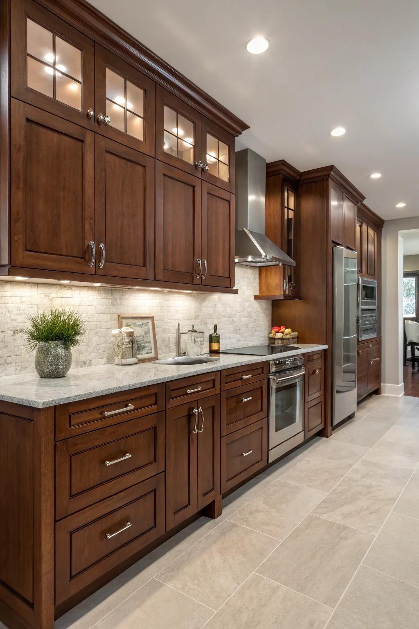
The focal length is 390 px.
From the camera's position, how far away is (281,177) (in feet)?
12.9

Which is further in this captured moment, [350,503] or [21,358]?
[350,503]

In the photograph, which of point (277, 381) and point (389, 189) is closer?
point (277, 381)

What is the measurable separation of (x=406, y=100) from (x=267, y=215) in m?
1.59

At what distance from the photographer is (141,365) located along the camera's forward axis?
97.4 inches

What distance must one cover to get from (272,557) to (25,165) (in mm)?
2253

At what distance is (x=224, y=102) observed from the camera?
279 cm

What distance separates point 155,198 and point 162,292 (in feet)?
2.57

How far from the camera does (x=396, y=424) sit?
4570mm

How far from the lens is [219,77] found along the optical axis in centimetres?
248

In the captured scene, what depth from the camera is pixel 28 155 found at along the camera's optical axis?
1.71 m

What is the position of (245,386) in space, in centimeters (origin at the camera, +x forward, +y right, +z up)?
(272, 25, -50)

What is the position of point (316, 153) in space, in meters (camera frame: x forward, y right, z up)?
(3.67, 1.01, 1.51)

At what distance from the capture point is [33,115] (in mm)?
1716

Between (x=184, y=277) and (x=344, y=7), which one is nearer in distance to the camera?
(x=344, y=7)

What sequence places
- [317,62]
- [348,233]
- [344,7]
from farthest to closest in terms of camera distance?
[348,233] → [317,62] → [344,7]

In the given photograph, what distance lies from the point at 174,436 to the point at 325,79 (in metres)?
2.39

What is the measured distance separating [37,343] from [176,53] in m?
1.81

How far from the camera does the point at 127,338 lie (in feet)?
8.05

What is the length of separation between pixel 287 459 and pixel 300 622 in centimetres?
185

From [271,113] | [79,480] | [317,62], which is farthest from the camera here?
[271,113]

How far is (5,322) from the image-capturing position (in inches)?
75.9

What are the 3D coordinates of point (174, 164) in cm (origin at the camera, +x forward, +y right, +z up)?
(253, -22, 97)
